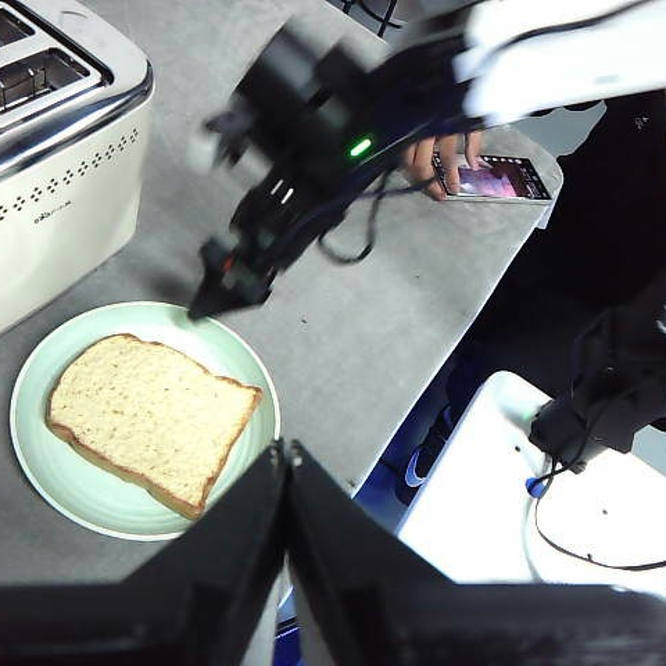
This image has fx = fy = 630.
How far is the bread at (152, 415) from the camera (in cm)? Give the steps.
True size ≈ 14.0 cm
Edges: (64, 371), (227, 454)
Size in pixels = √((227 − 64)² + (454 − 371)²) = 183 px
Depth = focal length × true size ÷ size in pixels = 630 × 14.0 ÷ 183 = 48.2 cm
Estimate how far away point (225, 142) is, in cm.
41.9
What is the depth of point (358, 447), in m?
0.539
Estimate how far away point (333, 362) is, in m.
0.583
